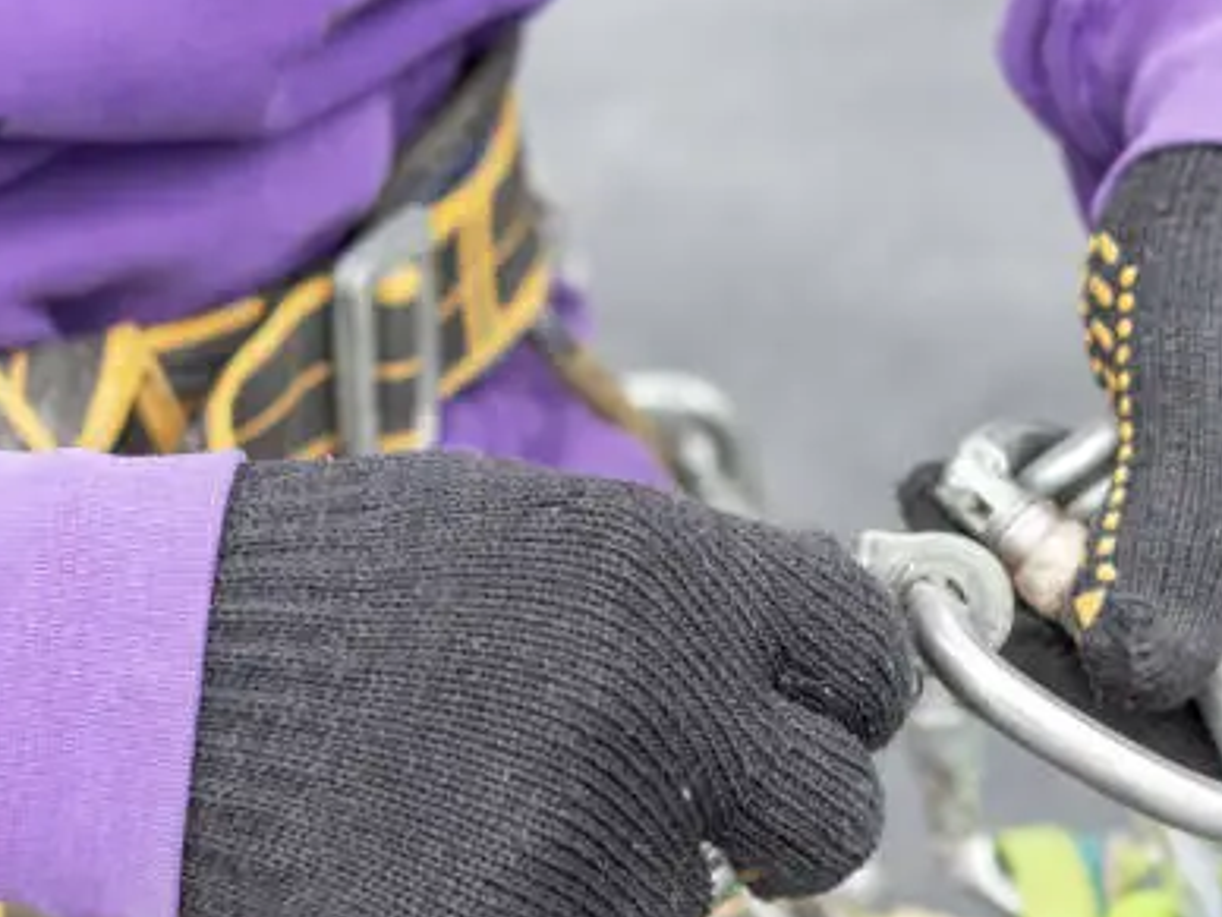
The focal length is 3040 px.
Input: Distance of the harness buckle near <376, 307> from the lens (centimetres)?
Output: 73.0
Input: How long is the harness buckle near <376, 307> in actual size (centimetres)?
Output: 5.9
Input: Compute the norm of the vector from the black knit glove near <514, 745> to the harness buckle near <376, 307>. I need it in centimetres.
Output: 19.9
